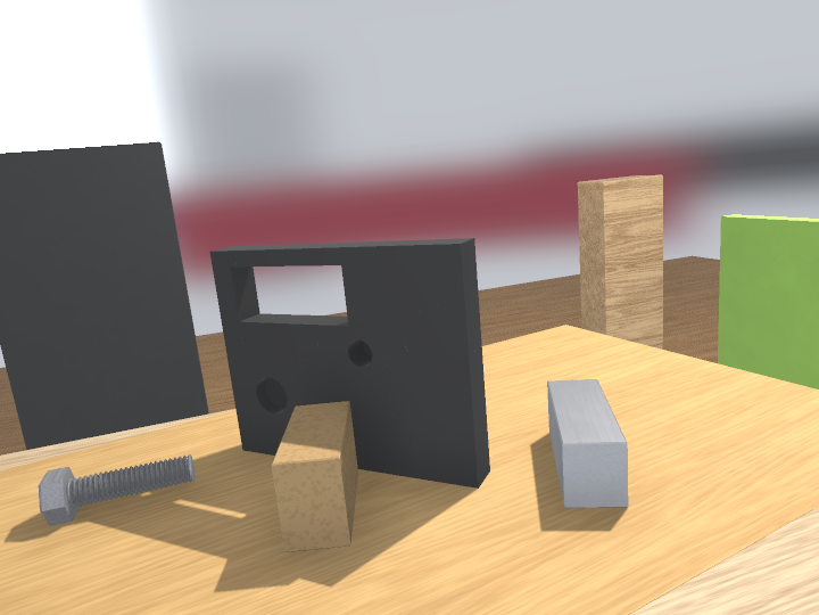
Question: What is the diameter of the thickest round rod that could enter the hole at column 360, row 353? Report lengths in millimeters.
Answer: About 19 mm

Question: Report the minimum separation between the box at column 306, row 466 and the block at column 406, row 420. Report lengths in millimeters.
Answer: About 6 mm

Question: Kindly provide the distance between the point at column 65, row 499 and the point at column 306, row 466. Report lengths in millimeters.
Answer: About 181 mm

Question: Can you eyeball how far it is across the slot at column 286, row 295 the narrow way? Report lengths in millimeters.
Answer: About 41 mm

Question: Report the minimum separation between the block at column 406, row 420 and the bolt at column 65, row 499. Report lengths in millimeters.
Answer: About 50 mm

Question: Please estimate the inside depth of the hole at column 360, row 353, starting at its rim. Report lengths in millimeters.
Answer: About 19 mm

